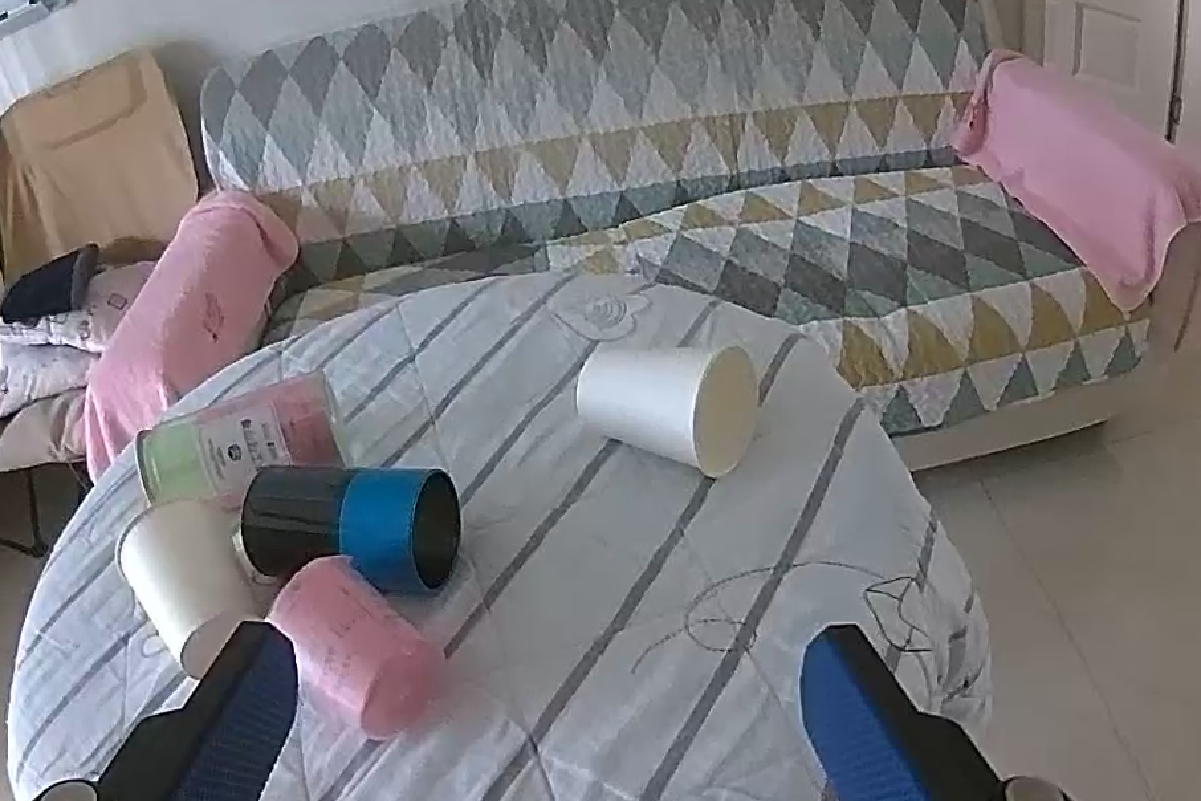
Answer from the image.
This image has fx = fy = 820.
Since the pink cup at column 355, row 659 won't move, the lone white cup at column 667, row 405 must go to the left in the image to meet it.
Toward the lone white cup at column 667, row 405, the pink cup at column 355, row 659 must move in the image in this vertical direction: up.
